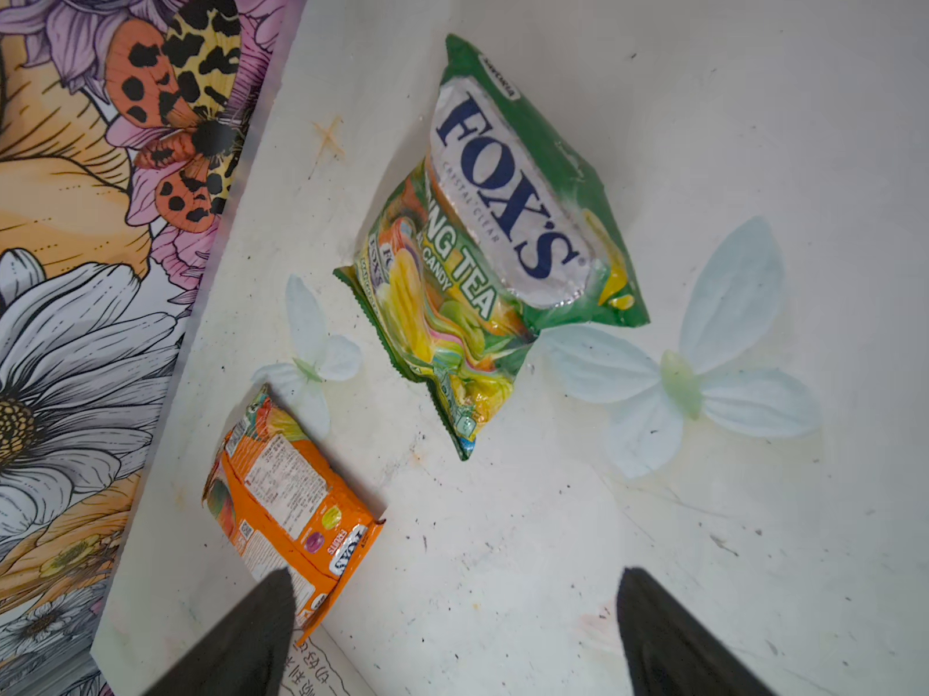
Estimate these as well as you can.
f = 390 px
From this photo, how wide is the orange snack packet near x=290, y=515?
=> 14.1 cm
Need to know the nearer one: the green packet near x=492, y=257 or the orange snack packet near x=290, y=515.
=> The green packet
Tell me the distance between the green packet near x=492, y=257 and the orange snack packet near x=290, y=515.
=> 24.0 cm
